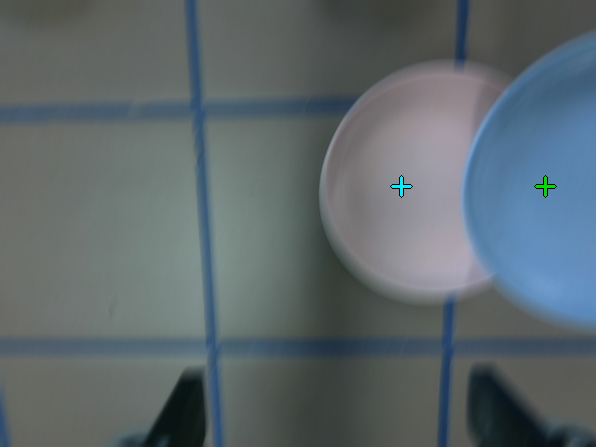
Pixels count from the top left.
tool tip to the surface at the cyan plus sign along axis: 0.26 meters
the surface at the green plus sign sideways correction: 0.19 meters right
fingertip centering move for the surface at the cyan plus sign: 0.08 meters right, then 0.07 meters up
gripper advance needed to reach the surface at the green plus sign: 0.21 meters
